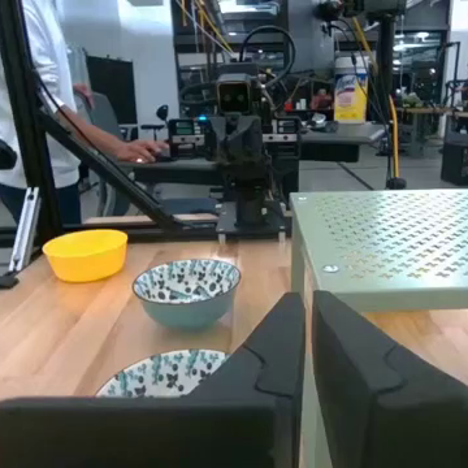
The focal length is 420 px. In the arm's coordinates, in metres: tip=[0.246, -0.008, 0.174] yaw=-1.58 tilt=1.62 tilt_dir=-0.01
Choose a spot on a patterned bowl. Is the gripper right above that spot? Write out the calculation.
Patterned bowl: pixel (185, 290)
Where the gripper would land: below the image
Error right in the image ~ -0.116 m
Error up in the image ~ 0.377 m
Image right, in the arm's axes = (cos(yaw), sin(yaw)) = (cos(-1.58), sin(-1.58)) = (-0.009, -1.000)
Image up, in the arm's axes = (-sin(yaw), cos(yaw)) = (1.000, -0.009)
Move = error right * image right + error up * image up = -0.116 * (-0.009, -1.000) + 0.377 * (1.000, -0.009) = (0.378, 0.113) m
Goal = tip + move = (0.246, -0.008) + (0.378, 0.113) = (0.624, 0.105) m
Length of the move = sqrt(0.378**2 + 0.113**2) = 0.395 m
Lined up (within 0.02 m)? 0.395 >= 0.02, so no
